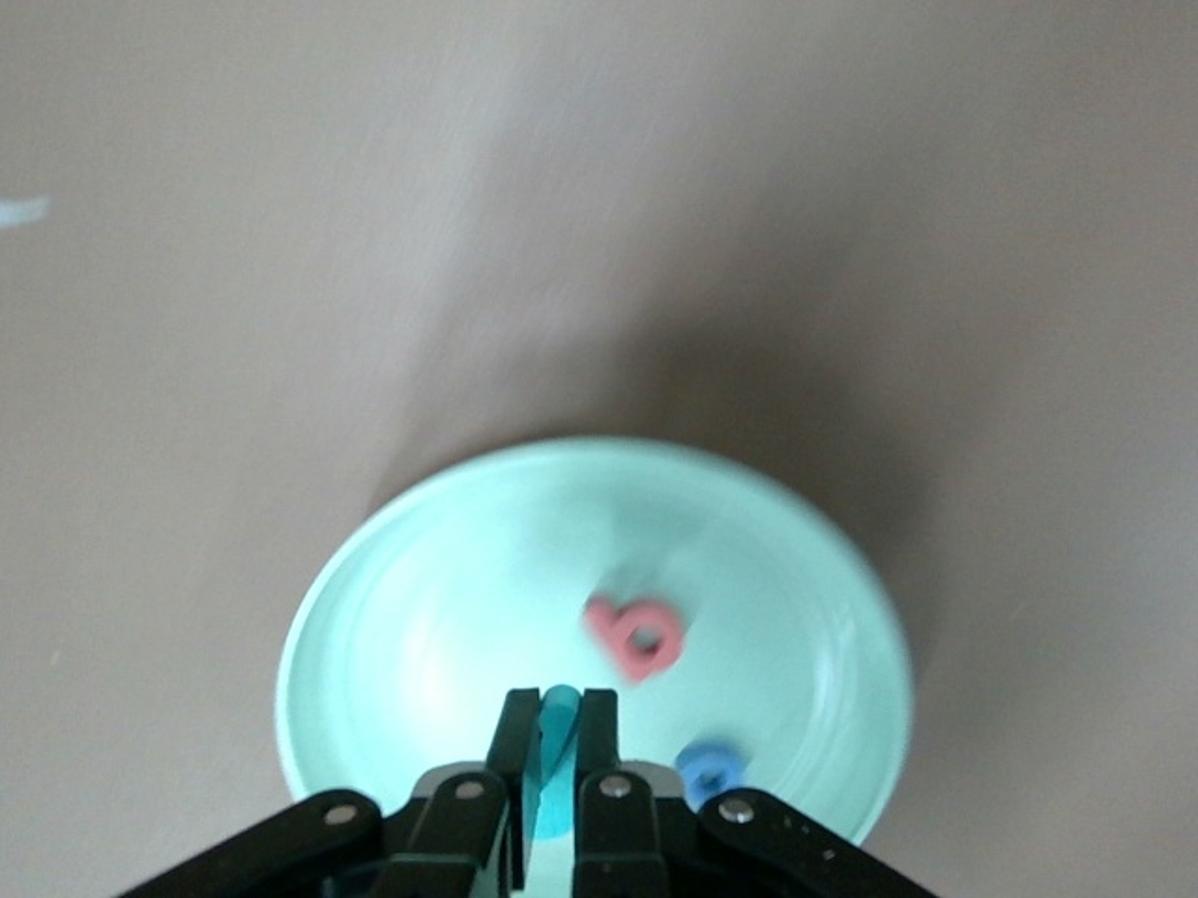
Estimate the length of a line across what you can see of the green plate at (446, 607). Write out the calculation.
Real size ≈ 18.1 cm
Edge pixels: (299, 612), (904, 650)
Size in the image = √((904 - 299)² + (650 - 612)²) = 606 px
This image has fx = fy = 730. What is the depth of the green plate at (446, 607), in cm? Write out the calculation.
Distance = focal length × real size / size in the image = 730 × 18.1 / 606 = 21.8 cm
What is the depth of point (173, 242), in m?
0.205
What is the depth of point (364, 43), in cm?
19.1
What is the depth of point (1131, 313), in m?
0.214
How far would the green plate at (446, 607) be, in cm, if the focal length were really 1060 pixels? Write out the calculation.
Distance = focal length × real size / size in the image = 1060 × 18.1 / 606 = 31.7 cm
